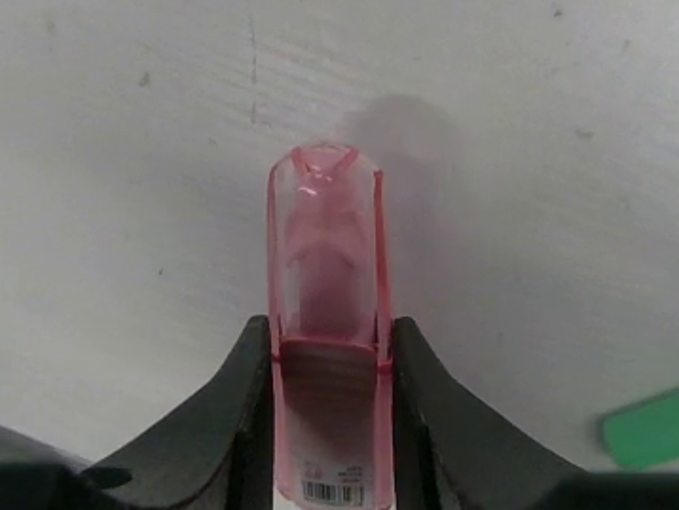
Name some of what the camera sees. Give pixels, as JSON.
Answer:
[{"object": "clear pink highlighter", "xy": [330, 334]}]

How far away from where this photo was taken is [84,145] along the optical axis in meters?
0.166

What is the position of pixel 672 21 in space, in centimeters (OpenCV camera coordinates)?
(5.9, -4.1, 13.0)

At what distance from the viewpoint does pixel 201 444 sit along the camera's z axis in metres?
0.086

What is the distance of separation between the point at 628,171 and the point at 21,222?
136 mm

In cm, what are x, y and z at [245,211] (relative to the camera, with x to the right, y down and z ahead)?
(-2.0, -1.0, 16.3)

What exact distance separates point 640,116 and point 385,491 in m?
0.088

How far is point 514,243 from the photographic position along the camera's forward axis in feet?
0.498

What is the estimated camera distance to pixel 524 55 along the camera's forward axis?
0.138 meters

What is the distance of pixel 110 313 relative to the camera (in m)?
0.181

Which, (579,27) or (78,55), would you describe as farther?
(78,55)

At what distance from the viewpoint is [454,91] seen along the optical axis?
0.143m

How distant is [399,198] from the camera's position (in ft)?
0.505

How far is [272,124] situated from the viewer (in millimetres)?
154

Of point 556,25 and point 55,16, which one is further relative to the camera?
point 55,16

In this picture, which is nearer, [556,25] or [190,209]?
[556,25]

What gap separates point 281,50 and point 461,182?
0.045 m

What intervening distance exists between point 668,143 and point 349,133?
6.1cm
